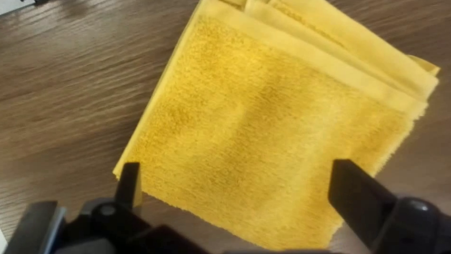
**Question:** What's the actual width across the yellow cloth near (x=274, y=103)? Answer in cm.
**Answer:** That'd be about 19.3 centimetres.

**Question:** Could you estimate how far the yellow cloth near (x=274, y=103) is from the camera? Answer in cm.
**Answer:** It's about 27.2 centimetres away.

